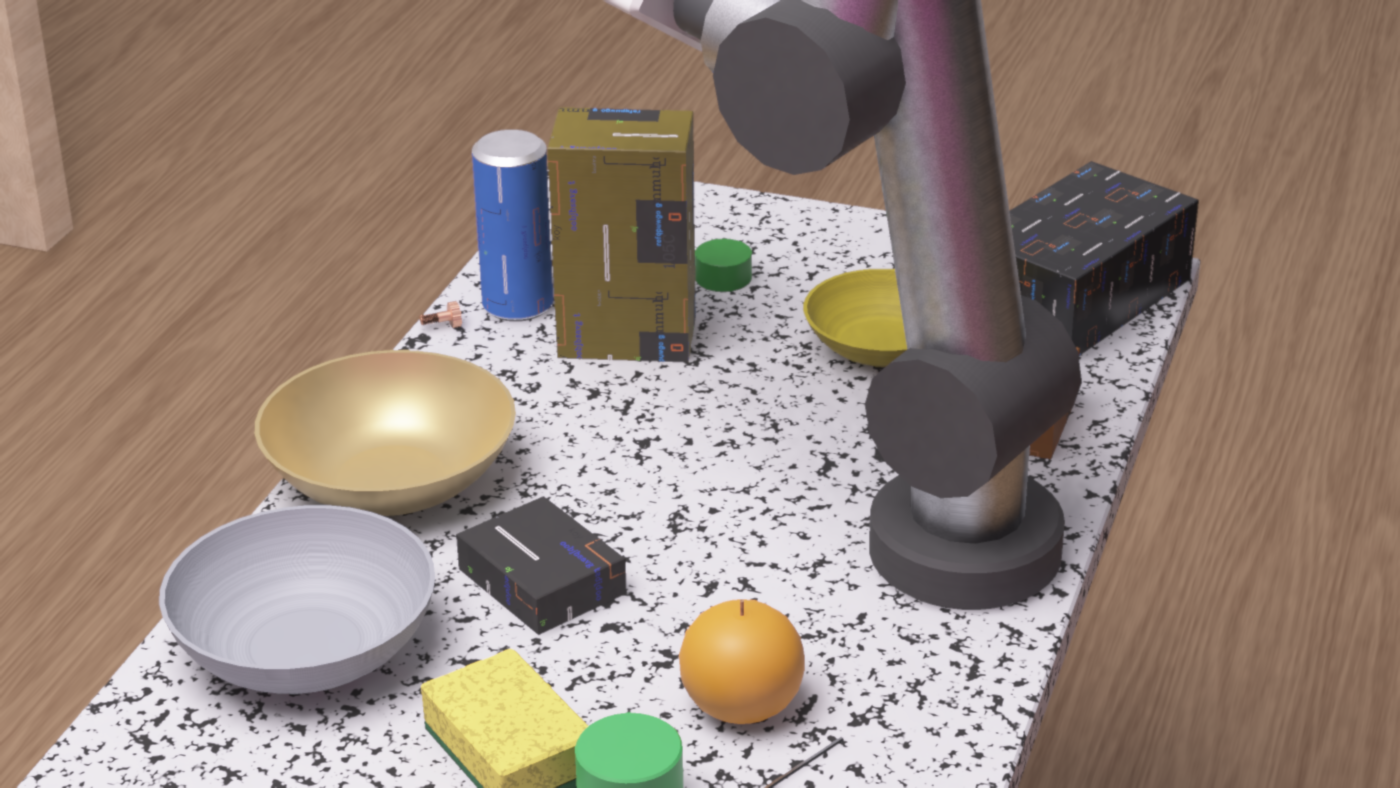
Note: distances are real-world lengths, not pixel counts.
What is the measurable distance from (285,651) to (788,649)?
0.311m

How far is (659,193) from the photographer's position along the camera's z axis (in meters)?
1.734

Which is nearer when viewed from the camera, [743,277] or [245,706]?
[245,706]

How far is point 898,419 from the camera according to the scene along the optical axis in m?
1.519

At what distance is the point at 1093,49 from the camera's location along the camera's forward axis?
3.853 m

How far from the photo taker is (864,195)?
11.350 feet

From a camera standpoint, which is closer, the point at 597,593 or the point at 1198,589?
the point at 597,593

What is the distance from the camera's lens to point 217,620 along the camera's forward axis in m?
1.536

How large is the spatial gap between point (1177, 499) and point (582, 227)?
4.165 feet

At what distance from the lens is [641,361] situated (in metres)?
1.809

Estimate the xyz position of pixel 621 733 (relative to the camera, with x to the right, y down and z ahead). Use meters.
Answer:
(-0.043, 0.186, 1.386)

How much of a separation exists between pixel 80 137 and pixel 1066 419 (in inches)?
88.57

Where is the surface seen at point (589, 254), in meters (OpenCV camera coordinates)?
(-0.077, -0.097, 1.764)

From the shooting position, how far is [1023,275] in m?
1.795

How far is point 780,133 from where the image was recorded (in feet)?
4.660

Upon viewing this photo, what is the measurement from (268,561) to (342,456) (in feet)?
0.483

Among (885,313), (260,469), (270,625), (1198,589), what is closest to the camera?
(270,625)

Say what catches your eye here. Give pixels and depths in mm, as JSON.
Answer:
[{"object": "can", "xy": [513, 225], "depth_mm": 1810}, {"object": "box", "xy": [1102, 249], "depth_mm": 1799}]
